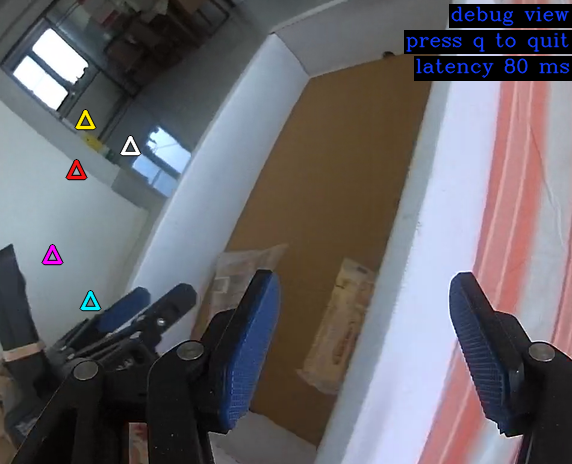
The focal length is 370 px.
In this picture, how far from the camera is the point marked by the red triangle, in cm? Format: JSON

{"value_cm": 168}

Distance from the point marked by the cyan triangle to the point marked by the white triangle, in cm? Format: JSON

{"value_cm": 208}

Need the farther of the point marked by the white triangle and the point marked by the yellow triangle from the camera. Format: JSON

{"value": "point marked by the yellow triangle"}

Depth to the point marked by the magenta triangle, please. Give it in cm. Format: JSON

{"value_cm": 162}

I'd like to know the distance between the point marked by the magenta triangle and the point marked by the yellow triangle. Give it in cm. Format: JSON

{"value_cm": 339}

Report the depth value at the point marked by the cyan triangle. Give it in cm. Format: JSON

{"value_cm": 180}

